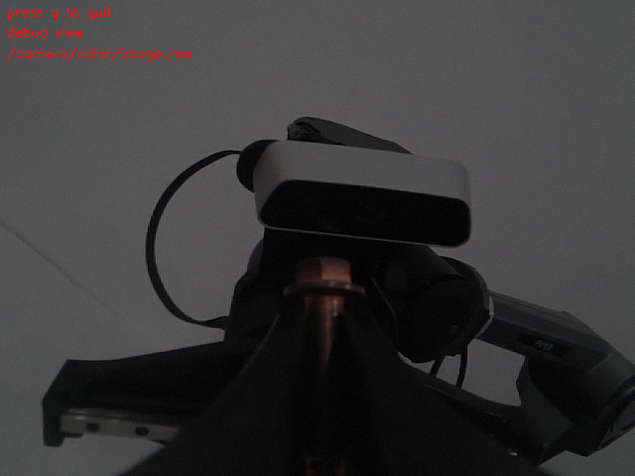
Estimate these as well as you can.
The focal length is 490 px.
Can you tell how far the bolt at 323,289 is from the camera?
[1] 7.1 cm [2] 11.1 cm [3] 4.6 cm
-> [2] 11.1 cm
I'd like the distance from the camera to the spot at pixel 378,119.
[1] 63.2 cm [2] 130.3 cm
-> [1] 63.2 cm
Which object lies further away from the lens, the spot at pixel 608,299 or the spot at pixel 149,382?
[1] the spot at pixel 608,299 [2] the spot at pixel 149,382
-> [1] the spot at pixel 608,299
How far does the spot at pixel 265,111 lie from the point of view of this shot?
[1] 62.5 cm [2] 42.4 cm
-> [1] 62.5 cm
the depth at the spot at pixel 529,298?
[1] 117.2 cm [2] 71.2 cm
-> [2] 71.2 cm
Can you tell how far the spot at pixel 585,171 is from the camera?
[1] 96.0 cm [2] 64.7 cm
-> [2] 64.7 cm
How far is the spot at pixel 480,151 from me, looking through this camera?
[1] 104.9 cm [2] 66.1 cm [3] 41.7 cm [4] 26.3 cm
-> [2] 66.1 cm
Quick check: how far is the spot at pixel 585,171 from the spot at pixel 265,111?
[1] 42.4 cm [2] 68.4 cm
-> [1] 42.4 cm
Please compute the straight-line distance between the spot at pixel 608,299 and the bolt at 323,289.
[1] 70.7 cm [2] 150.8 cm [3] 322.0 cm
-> [1] 70.7 cm
